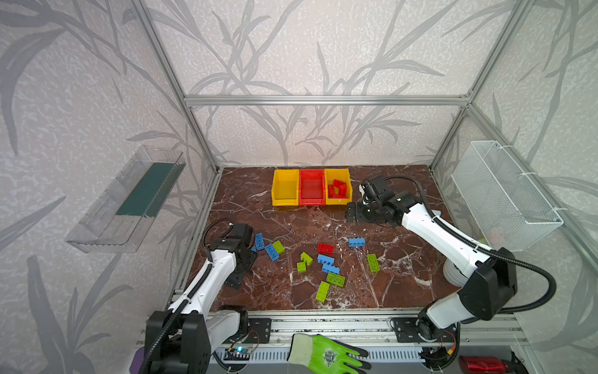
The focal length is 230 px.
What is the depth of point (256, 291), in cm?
83.3
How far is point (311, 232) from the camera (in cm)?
98.9
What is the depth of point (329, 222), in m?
1.016
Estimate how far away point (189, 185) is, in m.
1.047
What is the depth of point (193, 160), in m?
1.077
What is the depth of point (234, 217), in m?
1.039
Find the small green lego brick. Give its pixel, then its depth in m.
(301, 267), 0.874 m
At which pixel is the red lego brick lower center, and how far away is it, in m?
(329, 249), 0.922 m
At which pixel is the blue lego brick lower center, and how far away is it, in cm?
(326, 267), 85.7 cm
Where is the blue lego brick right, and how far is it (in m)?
(353, 242), 0.932 m
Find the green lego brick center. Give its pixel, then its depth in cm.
(306, 258), 88.6 cm
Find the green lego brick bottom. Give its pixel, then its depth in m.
(321, 295), 0.813 m
